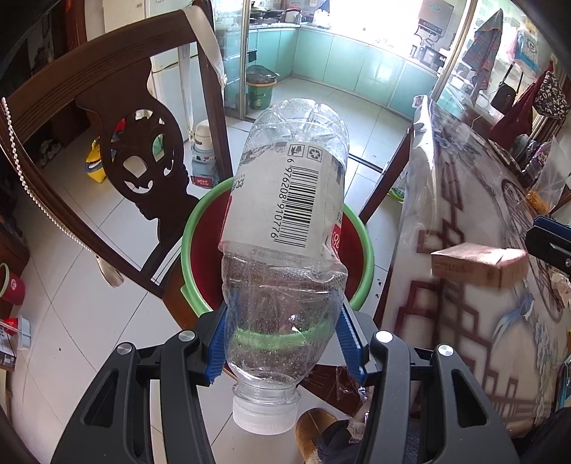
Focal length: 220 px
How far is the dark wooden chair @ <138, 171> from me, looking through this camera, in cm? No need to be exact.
Approximately 33 cm.

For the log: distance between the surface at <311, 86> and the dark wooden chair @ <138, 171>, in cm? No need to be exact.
252 cm or so.

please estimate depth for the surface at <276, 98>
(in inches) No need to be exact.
Roughly 72 in from the viewpoint.

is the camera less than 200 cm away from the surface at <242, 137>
Yes.

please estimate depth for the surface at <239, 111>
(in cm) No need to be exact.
It's 151 cm away.

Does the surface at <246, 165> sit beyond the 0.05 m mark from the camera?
Yes.

